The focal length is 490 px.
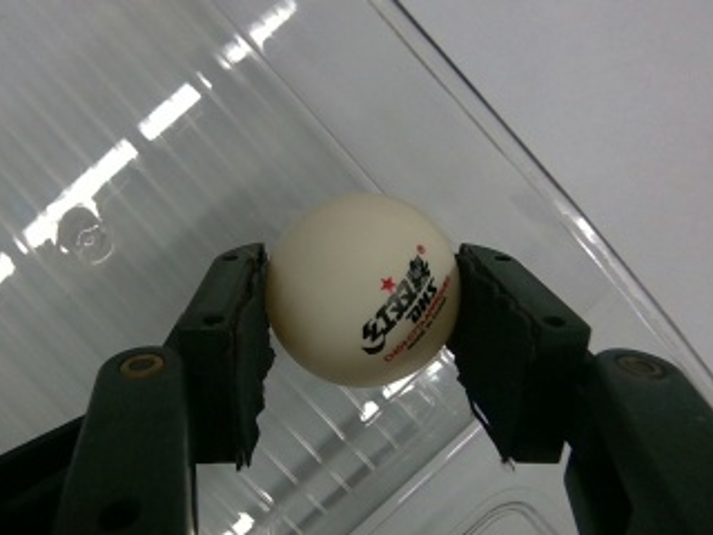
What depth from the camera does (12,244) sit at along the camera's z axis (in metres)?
0.139

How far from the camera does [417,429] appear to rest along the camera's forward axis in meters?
0.160

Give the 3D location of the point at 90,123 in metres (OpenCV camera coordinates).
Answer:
(-0.081, -0.044, 0.140)

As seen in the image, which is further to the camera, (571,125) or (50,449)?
(571,125)

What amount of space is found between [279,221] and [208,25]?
6.4 cm

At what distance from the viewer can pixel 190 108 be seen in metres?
0.145

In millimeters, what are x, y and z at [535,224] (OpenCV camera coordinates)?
(58, -14, 162)

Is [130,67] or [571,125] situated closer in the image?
[130,67]

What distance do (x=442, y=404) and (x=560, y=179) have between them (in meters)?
0.083

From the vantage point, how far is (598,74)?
0.163 m

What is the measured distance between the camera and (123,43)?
14.1 cm

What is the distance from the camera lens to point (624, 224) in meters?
0.166

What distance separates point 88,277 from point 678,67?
0.201 metres

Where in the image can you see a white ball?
(362,290)

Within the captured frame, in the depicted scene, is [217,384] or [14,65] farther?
[14,65]

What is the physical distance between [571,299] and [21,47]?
190 mm

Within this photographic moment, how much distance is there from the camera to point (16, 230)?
139 millimetres

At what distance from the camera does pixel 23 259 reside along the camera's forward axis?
5.49 inches
